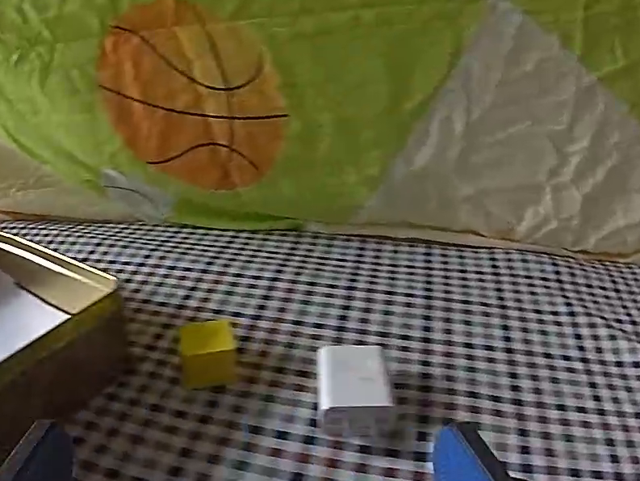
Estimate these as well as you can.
Q1. Suppose the picture is shown in a mirror. Does the yellow cube near (207, 352) then appear on the right?
A1. yes

Q2. Put a dot at the midpoint of the white charger plug and the yellow cube near (207, 352): is the white charger plug to the dot's left or right?
A2. right

Q3. For the part of the gold tin tray near (50, 272) to be kept by the crop, which half of the frame should be trimmed off, right or left?
A3. right

